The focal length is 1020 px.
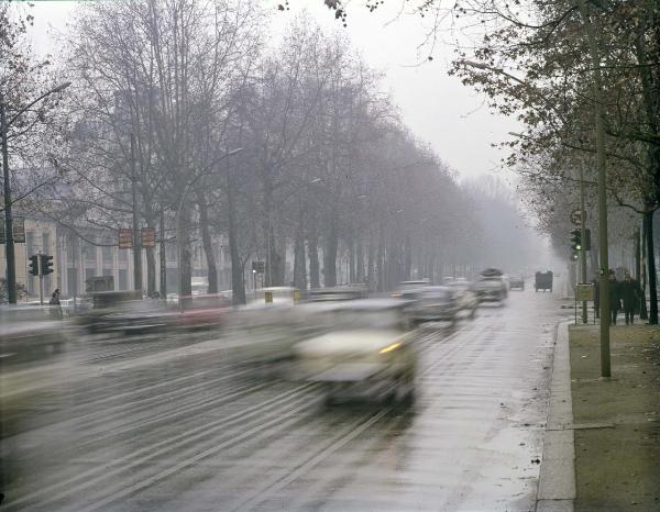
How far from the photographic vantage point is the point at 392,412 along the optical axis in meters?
13.9

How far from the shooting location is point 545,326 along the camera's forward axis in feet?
121

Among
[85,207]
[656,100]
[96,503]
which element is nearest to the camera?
[96,503]

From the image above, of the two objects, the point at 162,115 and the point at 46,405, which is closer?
the point at 46,405

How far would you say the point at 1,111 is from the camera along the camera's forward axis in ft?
116

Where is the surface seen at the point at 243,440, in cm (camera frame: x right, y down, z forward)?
(-98, 209, 1157)

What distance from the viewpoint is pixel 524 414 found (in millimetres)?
13680

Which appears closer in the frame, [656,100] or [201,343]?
[656,100]

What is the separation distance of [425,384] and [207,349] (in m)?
10.5

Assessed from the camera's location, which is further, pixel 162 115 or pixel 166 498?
pixel 162 115

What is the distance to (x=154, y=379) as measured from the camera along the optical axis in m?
19.1

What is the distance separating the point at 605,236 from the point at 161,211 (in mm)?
40801

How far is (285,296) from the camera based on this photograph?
31531mm

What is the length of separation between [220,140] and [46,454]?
49.1 meters

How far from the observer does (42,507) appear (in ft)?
26.7

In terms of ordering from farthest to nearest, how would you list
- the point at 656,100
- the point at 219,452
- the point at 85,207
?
the point at 85,207 → the point at 656,100 → the point at 219,452

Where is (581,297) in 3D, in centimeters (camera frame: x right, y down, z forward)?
(644, 106, 2611)

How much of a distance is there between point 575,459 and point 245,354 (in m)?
15.1

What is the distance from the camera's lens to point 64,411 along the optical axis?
14625 mm

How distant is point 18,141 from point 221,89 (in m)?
21.5

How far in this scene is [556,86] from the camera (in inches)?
907

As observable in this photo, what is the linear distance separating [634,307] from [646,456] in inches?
1016

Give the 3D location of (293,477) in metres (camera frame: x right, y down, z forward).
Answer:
(-0.33, 2.01, 9.24)
